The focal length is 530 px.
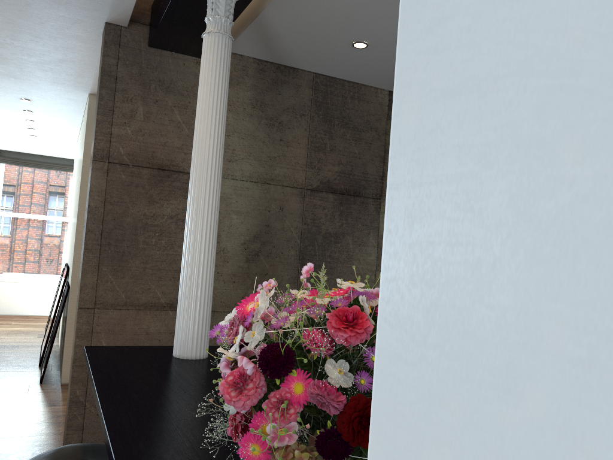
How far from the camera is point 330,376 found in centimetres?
103

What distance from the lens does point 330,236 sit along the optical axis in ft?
14.5

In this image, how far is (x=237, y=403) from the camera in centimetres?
105

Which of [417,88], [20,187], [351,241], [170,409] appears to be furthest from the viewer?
[20,187]

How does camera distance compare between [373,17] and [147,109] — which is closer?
[373,17]

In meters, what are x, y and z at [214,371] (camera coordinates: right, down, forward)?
(-0.42, 0.65, 2.43)

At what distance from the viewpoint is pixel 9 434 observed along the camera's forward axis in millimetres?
3947

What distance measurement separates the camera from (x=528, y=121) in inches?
9.9

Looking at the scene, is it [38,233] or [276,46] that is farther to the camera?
[38,233]

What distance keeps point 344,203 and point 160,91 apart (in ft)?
5.59

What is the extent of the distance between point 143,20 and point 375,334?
345 centimetres

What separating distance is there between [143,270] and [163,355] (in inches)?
47.6

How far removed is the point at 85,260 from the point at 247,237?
3.83 ft

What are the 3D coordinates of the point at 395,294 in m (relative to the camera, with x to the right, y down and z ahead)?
(0.06, 0.04, 0.33)

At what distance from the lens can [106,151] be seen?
144 inches

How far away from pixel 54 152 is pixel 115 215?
22.6 ft

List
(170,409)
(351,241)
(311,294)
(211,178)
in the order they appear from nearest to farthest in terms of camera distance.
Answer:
(311,294)
(170,409)
(211,178)
(351,241)

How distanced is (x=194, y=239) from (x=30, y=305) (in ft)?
27.7

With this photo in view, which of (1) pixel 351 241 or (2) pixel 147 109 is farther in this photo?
(1) pixel 351 241

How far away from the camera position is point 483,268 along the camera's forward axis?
27 centimetres

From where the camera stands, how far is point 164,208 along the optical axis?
12.6 feet

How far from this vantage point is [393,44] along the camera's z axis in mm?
3680

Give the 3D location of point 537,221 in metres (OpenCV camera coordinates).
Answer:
(0.10, 0.00, 0.24)
